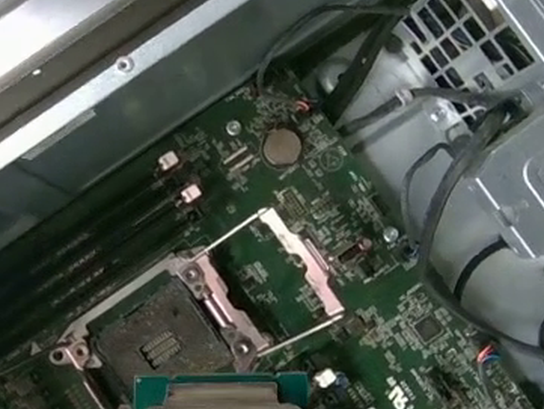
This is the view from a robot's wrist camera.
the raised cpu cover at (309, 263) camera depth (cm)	31.3
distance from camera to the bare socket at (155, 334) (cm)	30.8
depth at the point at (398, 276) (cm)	32.9
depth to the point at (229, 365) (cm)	31.0
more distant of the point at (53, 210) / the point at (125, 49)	point at (53, 210)
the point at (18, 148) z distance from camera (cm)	16.6
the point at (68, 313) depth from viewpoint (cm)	30.5
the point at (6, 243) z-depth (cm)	30.3
